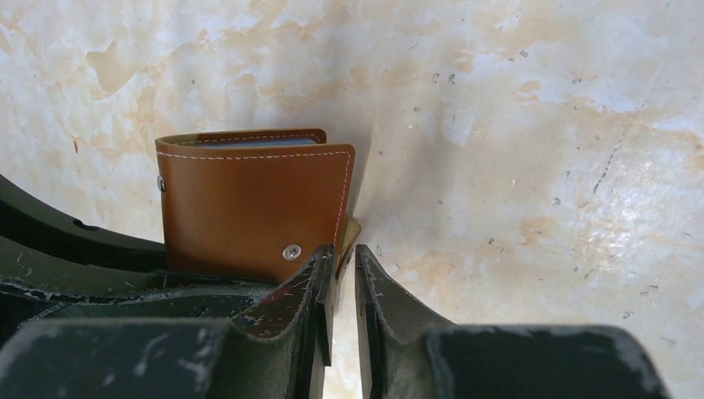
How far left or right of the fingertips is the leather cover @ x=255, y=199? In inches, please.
left 1.4
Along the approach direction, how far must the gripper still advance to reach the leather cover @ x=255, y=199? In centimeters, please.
1.5
